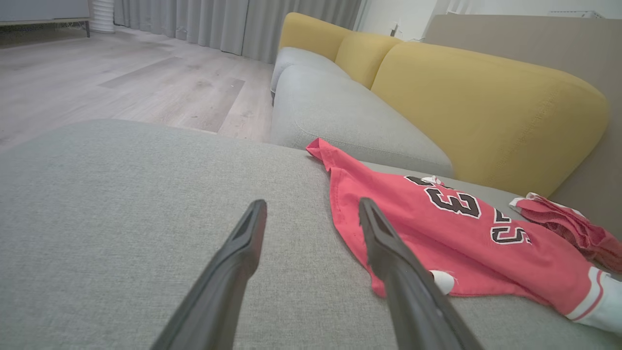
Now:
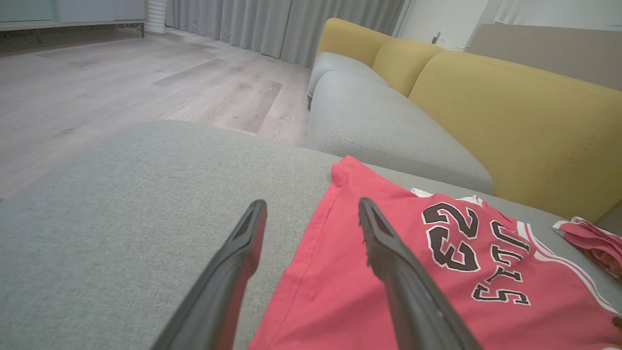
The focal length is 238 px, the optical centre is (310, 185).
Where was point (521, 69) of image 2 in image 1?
[472, 56]
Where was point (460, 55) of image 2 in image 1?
[417, 45]
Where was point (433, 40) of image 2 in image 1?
[392, 32]
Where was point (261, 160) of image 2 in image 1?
[204, 155]
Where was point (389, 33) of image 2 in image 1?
[350, 27]
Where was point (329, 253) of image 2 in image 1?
[274, 251]
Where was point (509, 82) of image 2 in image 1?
[462, 69]
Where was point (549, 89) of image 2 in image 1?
[499, 73]
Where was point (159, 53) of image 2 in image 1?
[106, 52]
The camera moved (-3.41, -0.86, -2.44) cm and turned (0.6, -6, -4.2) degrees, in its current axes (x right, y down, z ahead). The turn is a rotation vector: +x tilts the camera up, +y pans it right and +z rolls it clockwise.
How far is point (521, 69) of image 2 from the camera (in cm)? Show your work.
In image 1: (472, 56)
Lens distortion: too large to triangulate
Depth by eye: about 85.9 cm
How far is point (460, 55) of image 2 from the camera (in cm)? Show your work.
In image 1: (417, 45)
Lens distortion: small
Corrected for the turn = (417, 45) rotated by (-0.6, 6, 4.2) degrees = (458, 50)
Disparity in y = 50 - 55 = -5 px, too small to triangulate
Depth by eye: about 124.9 cm
